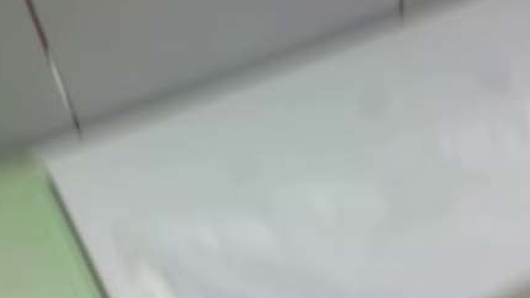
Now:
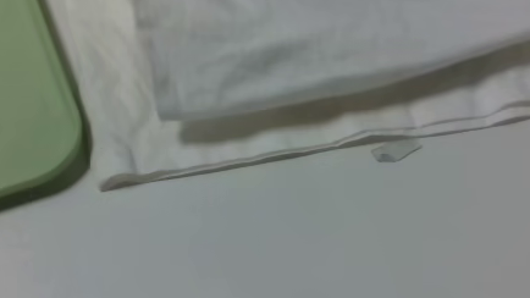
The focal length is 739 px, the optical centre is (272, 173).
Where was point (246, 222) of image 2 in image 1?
out of view
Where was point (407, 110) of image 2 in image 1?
out of view
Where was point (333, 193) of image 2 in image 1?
out of view
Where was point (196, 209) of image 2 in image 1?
out of view
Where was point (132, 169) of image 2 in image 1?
out of view
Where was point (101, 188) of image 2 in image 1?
out of view
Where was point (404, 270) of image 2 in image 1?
out of view
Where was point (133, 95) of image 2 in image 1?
out of view
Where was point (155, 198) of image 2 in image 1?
out of view
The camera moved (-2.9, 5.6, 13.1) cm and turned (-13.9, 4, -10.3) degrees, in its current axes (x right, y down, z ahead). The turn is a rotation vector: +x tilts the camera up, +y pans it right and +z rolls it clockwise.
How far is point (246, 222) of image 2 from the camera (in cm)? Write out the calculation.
Match in image 1: out of view, so can't triangulate
Depth ≈ 39.5 cm
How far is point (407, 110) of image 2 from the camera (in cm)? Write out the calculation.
Match in image 1: out of view, so can't triangulate
Depth ≈ 43.3 cm
